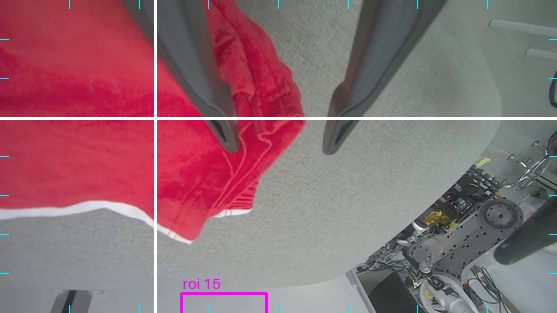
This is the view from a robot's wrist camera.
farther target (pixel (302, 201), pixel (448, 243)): Pixel (448, 243)
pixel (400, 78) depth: 0.19 m
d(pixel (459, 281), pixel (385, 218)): 0.74 m
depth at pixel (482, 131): 0.29 m
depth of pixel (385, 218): 0.36 m
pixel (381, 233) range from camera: 0.41 m
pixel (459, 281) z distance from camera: 0.77 m
